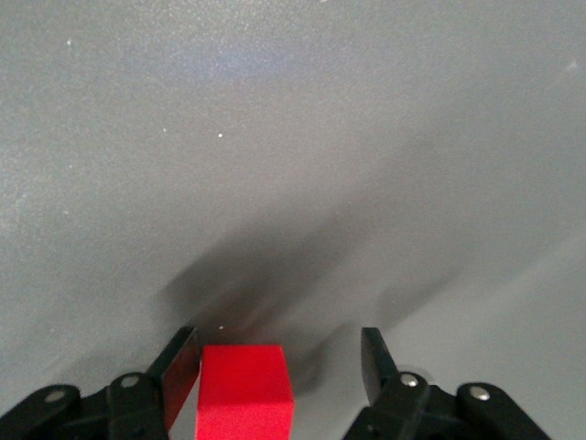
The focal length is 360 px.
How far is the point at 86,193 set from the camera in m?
0.126

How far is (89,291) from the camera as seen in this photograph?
0.445ft

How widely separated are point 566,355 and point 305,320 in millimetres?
163

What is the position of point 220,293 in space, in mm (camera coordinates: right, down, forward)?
(-31, 30, 148)

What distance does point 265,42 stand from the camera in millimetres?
126

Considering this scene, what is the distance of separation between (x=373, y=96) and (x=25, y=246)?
0.141m

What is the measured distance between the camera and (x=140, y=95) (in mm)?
121

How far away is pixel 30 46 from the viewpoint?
11.1cm

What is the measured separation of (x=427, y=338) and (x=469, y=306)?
27 mm

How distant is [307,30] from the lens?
0.127 meters

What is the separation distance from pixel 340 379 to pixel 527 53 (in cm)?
16.9

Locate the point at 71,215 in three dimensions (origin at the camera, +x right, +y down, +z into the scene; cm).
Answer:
(-8.1, -0.2, 12.7)

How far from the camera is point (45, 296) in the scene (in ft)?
0.436

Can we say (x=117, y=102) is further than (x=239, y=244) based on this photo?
No

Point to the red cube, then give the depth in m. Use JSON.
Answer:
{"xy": [244, 392], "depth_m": 0.125}

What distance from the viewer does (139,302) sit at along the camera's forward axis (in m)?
0.141

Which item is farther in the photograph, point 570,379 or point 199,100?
point 570,379

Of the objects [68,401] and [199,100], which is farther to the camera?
[199,100]
